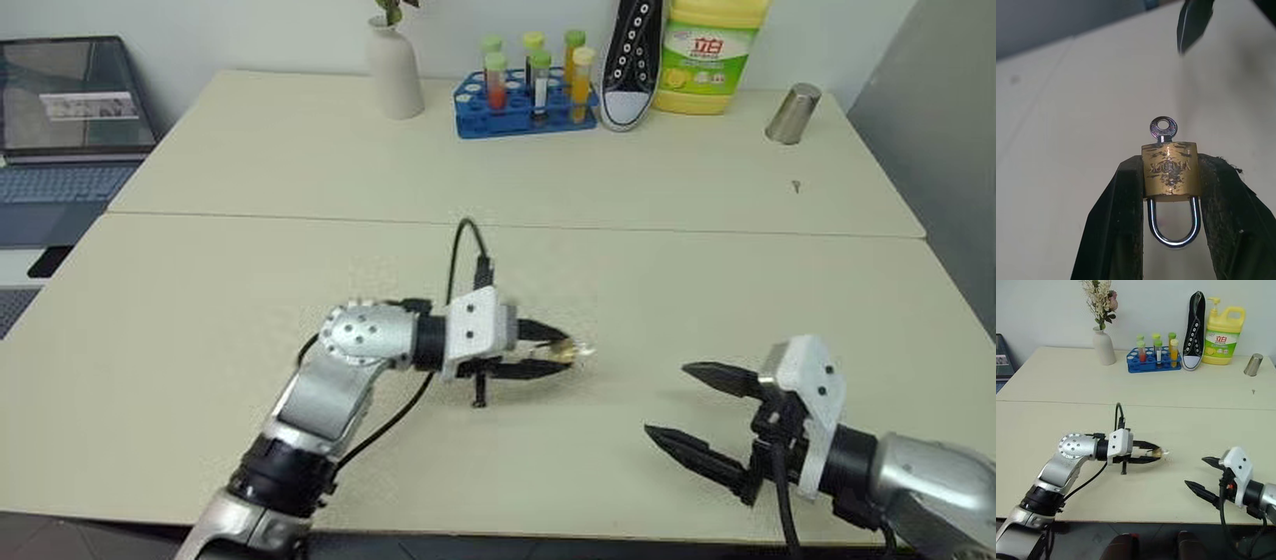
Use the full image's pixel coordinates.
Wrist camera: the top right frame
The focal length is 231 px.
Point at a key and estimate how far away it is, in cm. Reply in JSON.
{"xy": [1163, 129], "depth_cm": 10.3}
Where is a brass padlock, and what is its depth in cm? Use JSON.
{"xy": [1170, 170], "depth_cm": 8.7}
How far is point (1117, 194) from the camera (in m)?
0.070
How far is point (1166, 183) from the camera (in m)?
0.085
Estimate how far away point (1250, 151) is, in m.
0.198
